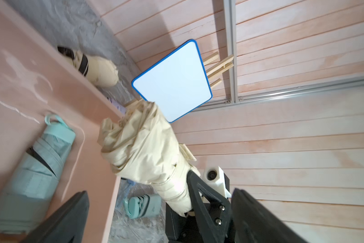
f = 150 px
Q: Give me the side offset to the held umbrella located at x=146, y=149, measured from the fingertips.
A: Left: 1.4 cm.
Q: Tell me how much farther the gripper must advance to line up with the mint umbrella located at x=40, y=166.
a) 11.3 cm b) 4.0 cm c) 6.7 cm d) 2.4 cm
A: a)
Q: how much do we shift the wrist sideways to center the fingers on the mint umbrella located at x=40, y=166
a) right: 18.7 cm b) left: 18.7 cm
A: b)
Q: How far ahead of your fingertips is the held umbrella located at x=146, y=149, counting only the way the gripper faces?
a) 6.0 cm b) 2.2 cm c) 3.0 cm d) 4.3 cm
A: a)
